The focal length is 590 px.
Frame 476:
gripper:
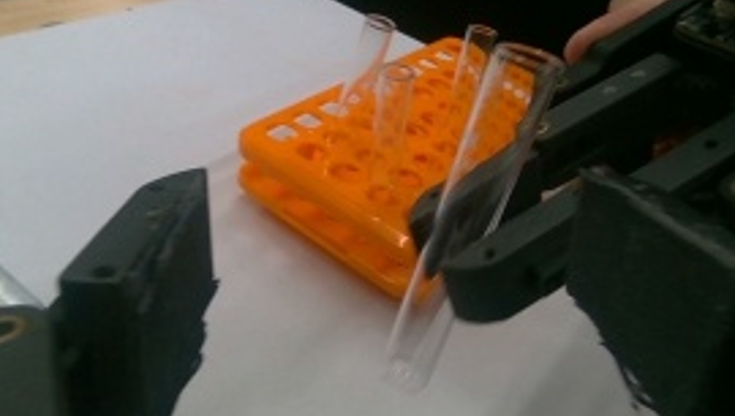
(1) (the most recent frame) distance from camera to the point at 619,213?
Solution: 9.2cm
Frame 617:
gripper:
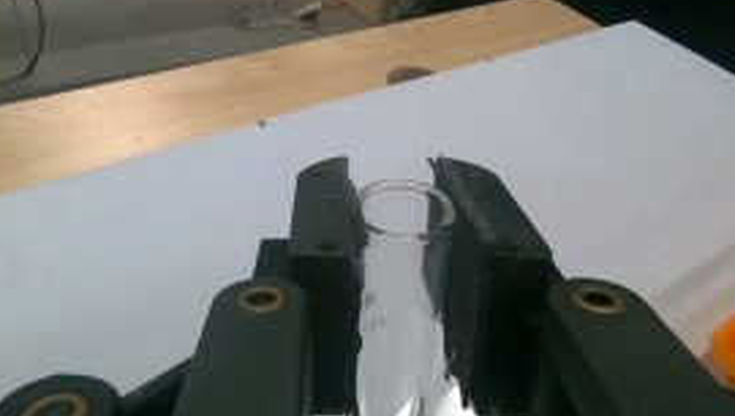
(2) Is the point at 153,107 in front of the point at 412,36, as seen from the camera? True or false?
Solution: True
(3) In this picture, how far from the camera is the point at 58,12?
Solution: 168.8cm
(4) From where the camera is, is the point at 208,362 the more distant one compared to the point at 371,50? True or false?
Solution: False
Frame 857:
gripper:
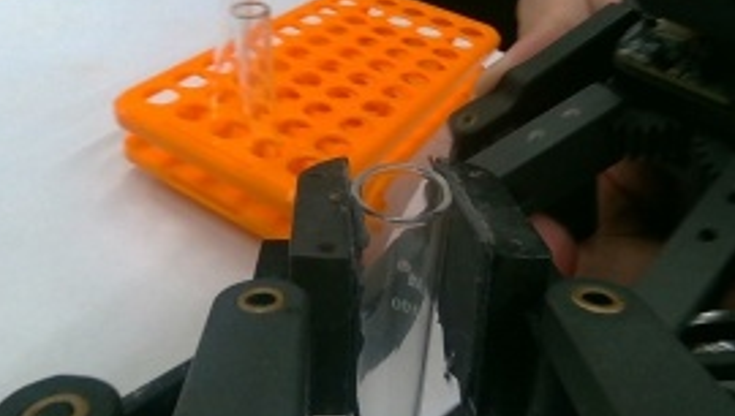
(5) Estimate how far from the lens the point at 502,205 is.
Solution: 9.2cm
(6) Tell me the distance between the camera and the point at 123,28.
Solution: 43.9cm
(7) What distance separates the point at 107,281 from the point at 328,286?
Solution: 21.1cm
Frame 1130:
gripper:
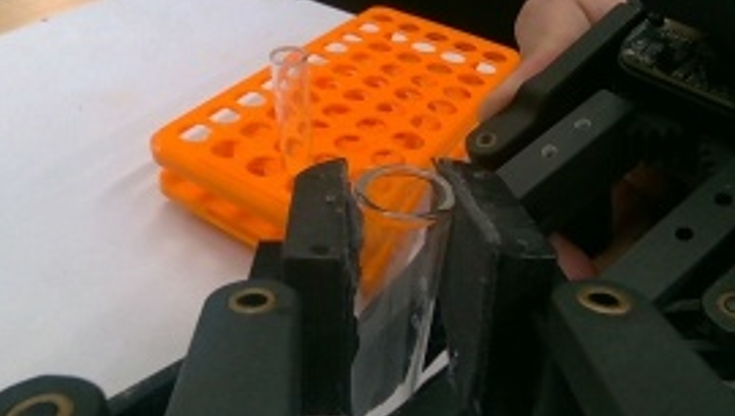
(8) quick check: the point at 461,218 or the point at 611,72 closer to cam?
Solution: The point at 461,218
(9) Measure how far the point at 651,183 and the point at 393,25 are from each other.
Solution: 30.6cm
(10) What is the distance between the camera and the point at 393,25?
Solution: 43.0cm
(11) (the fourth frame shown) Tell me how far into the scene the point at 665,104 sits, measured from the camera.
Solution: 12.8cm
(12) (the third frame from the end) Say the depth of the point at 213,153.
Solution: 32.4cm
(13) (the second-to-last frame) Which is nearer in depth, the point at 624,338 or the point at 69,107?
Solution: The point at 624,338
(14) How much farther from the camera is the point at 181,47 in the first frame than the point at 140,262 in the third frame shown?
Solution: 19.4cm
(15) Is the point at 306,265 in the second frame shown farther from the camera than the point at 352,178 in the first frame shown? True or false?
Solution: False
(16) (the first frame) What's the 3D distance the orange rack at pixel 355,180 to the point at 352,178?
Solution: 0.2cm
